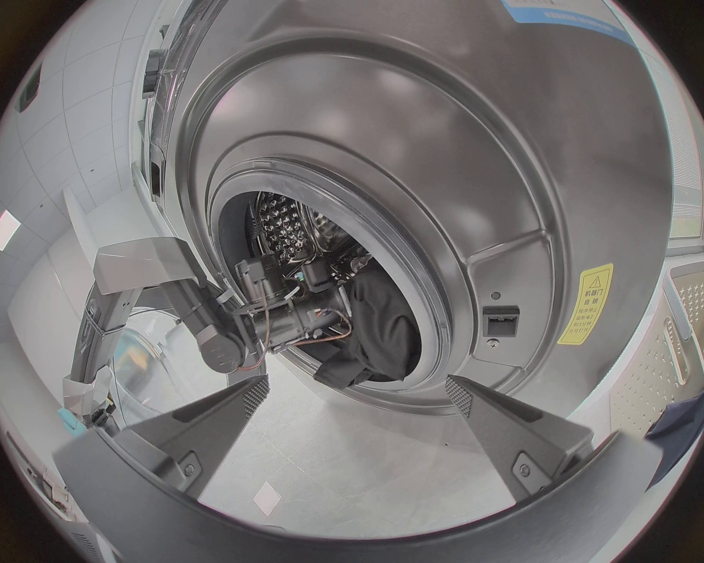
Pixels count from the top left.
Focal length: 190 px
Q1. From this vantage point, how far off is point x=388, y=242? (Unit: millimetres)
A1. Depth: 100 mm.

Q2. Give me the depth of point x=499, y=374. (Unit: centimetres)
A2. About 11.9 cm from the camera.

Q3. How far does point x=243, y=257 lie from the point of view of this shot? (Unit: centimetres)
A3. The depth is 27.6 cm.

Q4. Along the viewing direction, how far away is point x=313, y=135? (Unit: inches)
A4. About 3.3 in.

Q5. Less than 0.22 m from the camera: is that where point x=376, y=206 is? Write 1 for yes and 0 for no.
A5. 1

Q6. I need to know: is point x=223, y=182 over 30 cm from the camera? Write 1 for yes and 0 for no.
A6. 0

